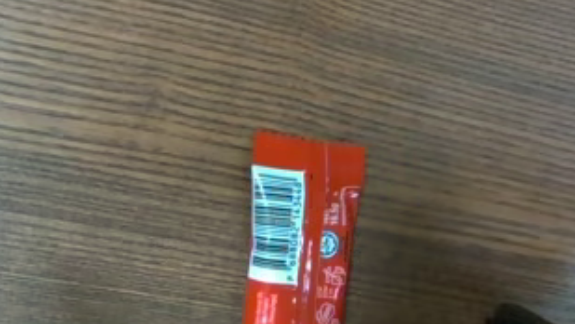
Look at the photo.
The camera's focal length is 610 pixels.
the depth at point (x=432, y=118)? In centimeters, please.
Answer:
20.0 centimeters
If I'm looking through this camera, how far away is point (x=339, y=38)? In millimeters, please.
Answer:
188 millimeters
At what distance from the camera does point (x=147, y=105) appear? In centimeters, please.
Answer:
16.9 centimeters
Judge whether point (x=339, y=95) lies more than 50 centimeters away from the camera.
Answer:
No
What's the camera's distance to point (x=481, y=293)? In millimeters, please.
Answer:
209 millimeters
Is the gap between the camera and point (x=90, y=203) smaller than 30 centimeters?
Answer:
Yes
